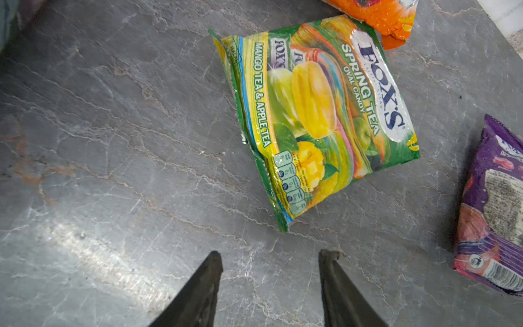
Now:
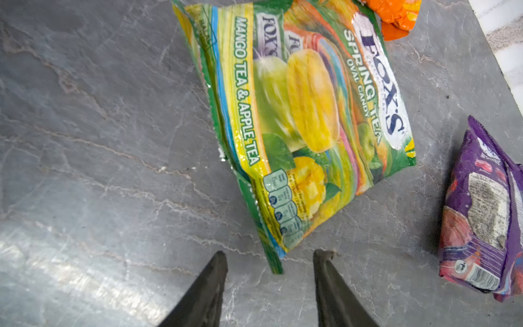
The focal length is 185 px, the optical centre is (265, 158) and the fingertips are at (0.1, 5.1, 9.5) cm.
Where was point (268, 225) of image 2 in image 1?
[277, 194]
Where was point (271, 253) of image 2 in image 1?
[279, 215]
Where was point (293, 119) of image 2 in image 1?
[297, 113]
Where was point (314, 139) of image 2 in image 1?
[314, 128]
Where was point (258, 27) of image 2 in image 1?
[271, 48]
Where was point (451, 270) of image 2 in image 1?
[466, 264]
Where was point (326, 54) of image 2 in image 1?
[325, 64]
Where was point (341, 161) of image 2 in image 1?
[338, 147]
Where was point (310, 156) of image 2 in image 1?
[310, 141]
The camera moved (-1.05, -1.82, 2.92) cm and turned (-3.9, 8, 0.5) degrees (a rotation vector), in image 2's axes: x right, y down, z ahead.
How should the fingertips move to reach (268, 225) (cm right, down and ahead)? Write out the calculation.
Same point in image 1: (277, 194)
Lens distortion: small
Corrected for the turn = (277, 194) rotated by (3.9, -8, -0.5) degrees = (251, 181)
Parallax in y = 181 − 225 = -44 px
Pixels from centre = 181 − 158 = 23 px
Depth = (focal length × move down − pixels from centre × move ahead) ÷ parallax = (185 × (-1.82) − 23 × 2.92) ÷ (-44) = (-336.7 − 67.16) ÷ (-44) = -403.86 ÷ (-44) = 9.2 cm
Right of the camera ≈ 0.1 cm
Down from the camera ≈ 3.1 cm
From the fingertips = (right, down, depth) − fingertips = (0.1, 3.1, 9.2) − (0.1, 5.1, 9.5) = (0.0, -2.0, -0.3) cm
Would the fingertips close on that exact spot? no
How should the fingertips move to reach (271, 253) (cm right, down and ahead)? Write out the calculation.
Same point in image 1: (279, 215)
Lens distortion: small
Corrected for the turn = (279, 215) rotated by (3.9, -8, -0.5) degrees = (254, 201)
Parallax in y = 201 − 253 = -52 px
Pixels from centre = 201 − 158 = 43 px
Depth = (focal length × move down − pixels from centre × move ahead) ÷ parallax = (185 × (-1.82) − 43 × 2.92) ÷ (-52) = (-336.7 − 125.56) ÷ (-52) = -462.26 ÷ (-52) = 8.9 cm
Right of the camera ≈ 0.3 cm
Down from the camera ≈ 4.3 cm
From the fingertips = (right, down, depth) − fingertips = (0.3, 4.3, 8.9) − (0.1, 5.1, 9.5) = (0.2, -0.8, -0.6) cm
Would the fingertips close on that exact spot? yes
